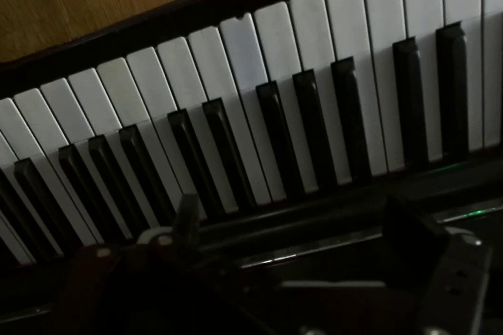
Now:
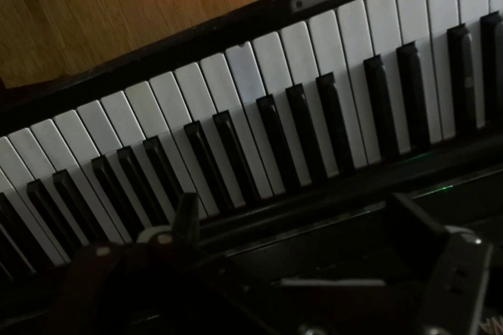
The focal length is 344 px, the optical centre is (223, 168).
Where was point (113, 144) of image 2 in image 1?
[83, 131]
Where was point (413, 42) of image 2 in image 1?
[458, 23]
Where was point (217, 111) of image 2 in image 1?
[207, 98]
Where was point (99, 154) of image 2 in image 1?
[68, 142]
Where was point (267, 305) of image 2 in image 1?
on the gripper
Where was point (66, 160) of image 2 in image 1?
[30, 147]
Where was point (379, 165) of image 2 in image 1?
[401, 174]
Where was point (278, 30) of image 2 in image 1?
[287, 0]
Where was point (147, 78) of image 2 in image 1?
[124, 54]
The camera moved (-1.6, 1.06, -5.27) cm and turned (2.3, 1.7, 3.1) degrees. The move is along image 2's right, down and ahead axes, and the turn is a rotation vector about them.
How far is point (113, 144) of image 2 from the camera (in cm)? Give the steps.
Match in image 1: (83, 131)
Lens distortion: small
With the camera's turn undone = (83, 131) rotated by (-2.3, -1.7, -3.1) degrees = (70, 152)
Parallax in x = 70 - 113 = -43 px
Pixels from centre = 70 - 223 = -153 px
Depth = (focal length × move right - pixels from centre × move ahead) / parallax = (344 × (-1.6) - (-153) × (-5.27)) / (-43) = (-550.4 - 806.31) / (-43) = -1356.71 / (-43) = 31.6 cm
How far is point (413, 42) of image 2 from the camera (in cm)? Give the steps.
Match in image 1: (458, 23)
Lens distortion: small
With the camera's turn undone = (458, 23) rotated by (-2.3, -1.7, -3.1) degrees = (432, 30)
Parallax in x = 432 - 413 = 19 px
Pixels from centre = 432 - 223 = 209 px
Depth = (focal length × move right - pixels from centre × move ahead) / parallax = (344 × (-1.6) - 209 × (-5.27)) / 19 = (-550.4 - (-1101.43)) / 19 = 551.03 / 19 = 29.0 cm
